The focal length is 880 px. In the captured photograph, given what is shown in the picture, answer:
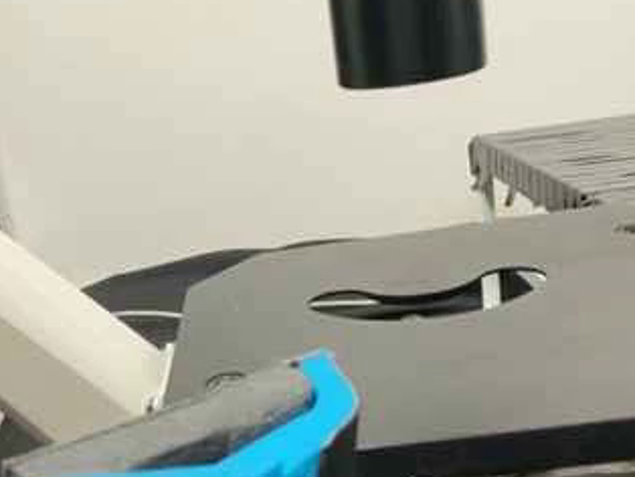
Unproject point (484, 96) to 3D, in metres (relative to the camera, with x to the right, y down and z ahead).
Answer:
(0.212, -0.184, 1.178)

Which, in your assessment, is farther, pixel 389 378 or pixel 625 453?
pixel 389 378

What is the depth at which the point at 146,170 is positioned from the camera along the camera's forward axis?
121.0 centimetres

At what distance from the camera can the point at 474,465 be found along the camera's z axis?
8.59 inches

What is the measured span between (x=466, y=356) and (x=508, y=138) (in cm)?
48.9

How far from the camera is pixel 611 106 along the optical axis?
1.18 m

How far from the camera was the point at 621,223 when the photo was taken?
359 mm

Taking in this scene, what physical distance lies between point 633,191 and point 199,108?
76.4 centimetres

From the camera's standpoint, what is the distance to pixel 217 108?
118.6cm

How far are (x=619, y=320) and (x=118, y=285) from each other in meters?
0.96

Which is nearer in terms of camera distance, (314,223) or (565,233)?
(565,233)

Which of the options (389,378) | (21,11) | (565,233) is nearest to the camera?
(389,378)

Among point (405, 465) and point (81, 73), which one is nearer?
point (405, 465)

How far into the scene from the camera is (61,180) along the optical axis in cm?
121.4

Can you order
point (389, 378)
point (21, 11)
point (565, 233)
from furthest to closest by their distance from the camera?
point (21, 11) > point (565, 233) > point (389, 378)

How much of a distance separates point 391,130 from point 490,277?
88.6 centimetres

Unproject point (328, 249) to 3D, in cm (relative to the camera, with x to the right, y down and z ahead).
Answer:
(0.4, 0.5, 37.4)

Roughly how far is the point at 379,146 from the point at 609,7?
32.3 cm

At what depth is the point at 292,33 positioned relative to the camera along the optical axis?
3.808ft

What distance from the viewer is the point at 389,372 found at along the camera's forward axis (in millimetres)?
255

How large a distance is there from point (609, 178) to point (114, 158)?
0.80m

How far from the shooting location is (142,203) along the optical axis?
4.010 feet

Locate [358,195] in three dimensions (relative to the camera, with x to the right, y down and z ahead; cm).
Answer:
(5.5, -5.9, 121.3)
